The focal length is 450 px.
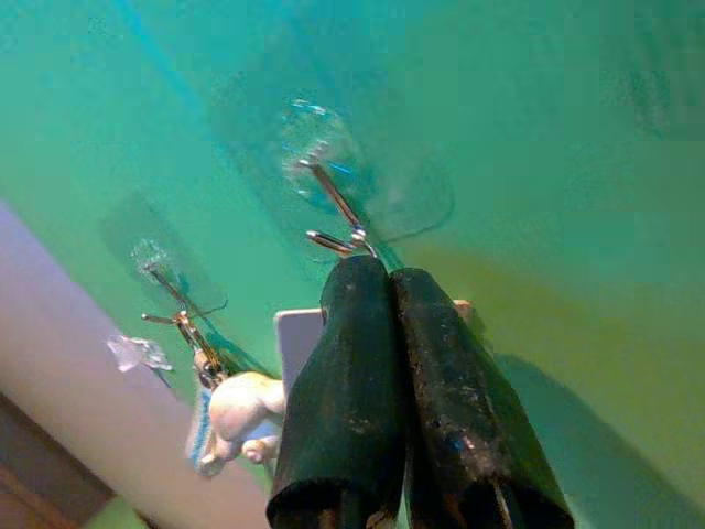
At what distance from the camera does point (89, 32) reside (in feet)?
0.428

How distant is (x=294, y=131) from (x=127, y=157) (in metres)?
0.079

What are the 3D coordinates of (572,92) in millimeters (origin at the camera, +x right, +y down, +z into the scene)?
(39, -29, 78)

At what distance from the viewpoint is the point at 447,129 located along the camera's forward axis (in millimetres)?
94

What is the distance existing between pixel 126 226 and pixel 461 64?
156 millimetres

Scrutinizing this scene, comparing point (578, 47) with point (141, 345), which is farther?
point (141, 345)

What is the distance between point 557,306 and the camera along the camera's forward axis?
0.342 feet

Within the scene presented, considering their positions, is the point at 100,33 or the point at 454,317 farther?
the point at 100,33

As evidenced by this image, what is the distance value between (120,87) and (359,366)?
12.4 centimetres

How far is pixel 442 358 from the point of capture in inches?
2.59

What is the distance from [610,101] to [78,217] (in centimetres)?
21.6

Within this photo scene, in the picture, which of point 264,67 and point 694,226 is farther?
point 264,67

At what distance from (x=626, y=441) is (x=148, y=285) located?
0.194m

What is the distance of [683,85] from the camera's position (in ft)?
0.229

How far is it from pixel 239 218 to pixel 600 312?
105mm

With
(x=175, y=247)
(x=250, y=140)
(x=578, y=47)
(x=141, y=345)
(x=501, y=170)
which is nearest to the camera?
(x=578, y=47)

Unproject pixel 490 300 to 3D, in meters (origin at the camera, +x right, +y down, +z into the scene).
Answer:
(0.035, 0.010, 0.112)

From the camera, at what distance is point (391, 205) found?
11.2 centimetres

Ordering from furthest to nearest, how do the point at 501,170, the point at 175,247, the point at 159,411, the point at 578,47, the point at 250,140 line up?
the point at 159,411 > the point at 175,247 > the point at 250,140 > the point at 501,170 > the point at 578,47

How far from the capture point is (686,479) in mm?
112

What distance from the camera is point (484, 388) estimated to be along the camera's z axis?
62mm

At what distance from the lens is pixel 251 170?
128mm

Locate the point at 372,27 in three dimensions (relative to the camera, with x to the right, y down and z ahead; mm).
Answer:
(4, -46, 89)
